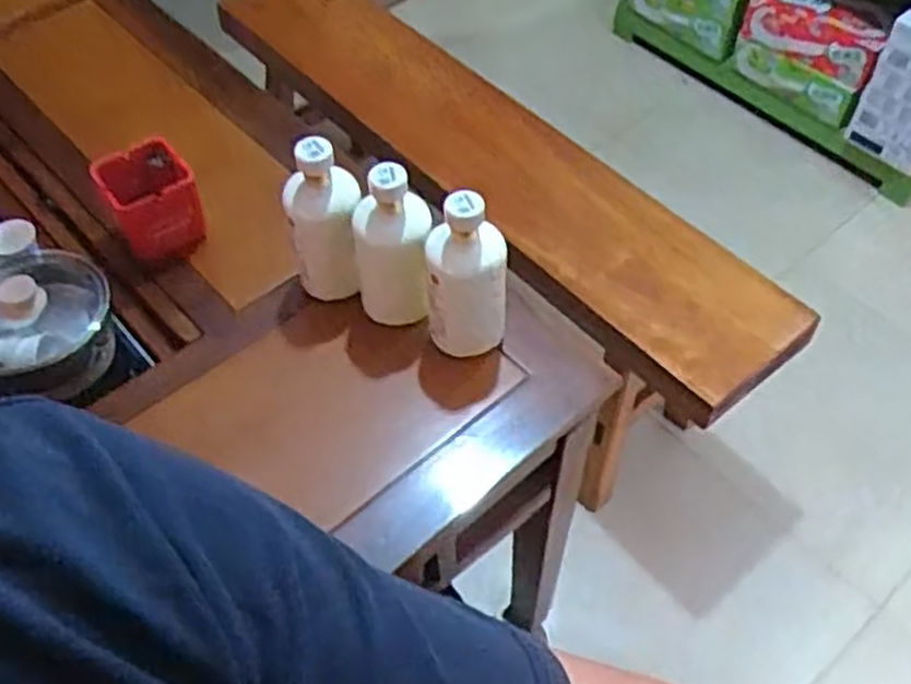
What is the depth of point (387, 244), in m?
0.88
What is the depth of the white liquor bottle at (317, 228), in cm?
92.9
